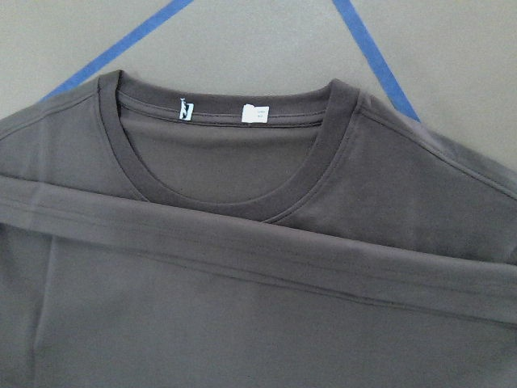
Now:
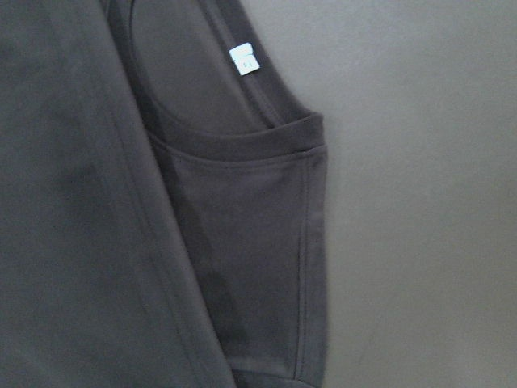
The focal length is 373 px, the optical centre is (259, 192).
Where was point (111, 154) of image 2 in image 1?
out of view
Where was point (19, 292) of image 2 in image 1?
out of view
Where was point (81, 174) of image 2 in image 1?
out of view
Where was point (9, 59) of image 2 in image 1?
out of view
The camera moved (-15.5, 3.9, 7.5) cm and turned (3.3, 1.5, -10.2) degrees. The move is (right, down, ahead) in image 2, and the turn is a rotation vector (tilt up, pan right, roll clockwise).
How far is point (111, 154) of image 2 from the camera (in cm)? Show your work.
Match in image 1: out of view, so can't triangulate
Estimated depth ≈ 24.3 cm
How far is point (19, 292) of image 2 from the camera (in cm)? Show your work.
Match in image 1: out of view, so can't triangulate
Estimated depth ≈ 24.8 cm
